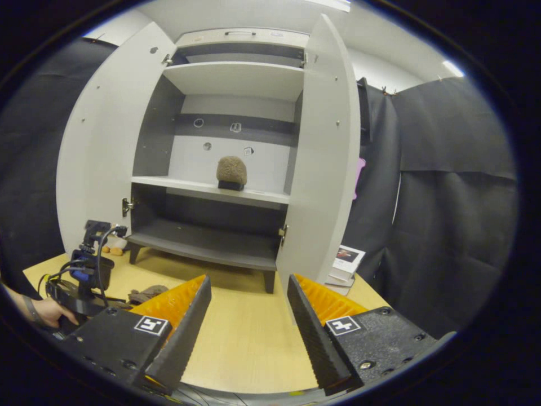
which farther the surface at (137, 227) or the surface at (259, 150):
the surface at (259, 150)
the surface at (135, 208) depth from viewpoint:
45.2 cm
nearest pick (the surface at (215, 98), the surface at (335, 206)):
the surface at (335, 206)
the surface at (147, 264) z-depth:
47.6 cm
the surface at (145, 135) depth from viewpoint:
43.8 cm
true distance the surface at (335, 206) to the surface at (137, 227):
57.9 cm
